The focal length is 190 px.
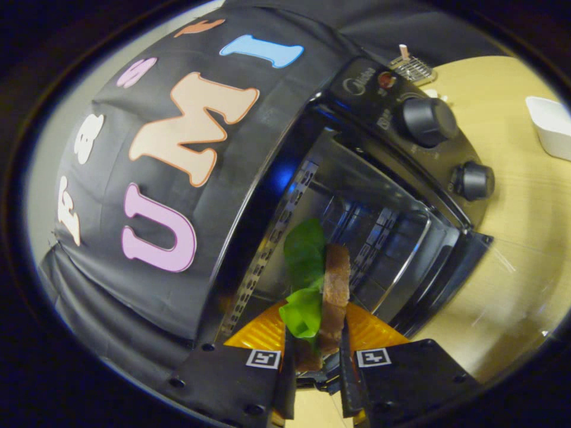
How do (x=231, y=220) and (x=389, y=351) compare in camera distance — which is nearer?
(x=389, y=351)

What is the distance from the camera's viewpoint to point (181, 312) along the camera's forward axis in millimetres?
613

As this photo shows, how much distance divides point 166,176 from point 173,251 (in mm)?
270

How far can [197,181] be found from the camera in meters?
0.51

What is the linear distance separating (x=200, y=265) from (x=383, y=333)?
62.6cm

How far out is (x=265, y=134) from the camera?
51.0 cm

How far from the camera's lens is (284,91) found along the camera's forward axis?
480mm

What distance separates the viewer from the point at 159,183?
49.5 cm

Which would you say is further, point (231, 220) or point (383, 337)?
point (231, 220)

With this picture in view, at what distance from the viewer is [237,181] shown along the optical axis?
0.54m

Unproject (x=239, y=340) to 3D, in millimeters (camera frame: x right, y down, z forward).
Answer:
(-27, 73, 78)

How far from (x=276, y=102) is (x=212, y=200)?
1.237 feet

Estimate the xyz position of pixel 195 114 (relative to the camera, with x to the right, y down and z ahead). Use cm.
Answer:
(-27.8, -33.3, 45.8)

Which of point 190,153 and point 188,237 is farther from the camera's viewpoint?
point 188,237

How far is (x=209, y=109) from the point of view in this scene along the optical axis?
463mm

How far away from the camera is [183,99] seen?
43.6 centimetres

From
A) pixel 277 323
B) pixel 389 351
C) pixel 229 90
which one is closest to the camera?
pixel 389 351

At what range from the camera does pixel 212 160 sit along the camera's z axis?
1.658ft

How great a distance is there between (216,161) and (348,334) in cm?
54.4

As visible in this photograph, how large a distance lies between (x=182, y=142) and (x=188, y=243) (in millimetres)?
347

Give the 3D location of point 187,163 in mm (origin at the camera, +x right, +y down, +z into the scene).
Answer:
(-286, -166, 493)

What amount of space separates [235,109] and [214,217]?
1.206 feet

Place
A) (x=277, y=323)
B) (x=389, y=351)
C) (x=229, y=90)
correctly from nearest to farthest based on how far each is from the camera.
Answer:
(x=389, y=351) → (x=277, y=323) → (x=229, y=90)
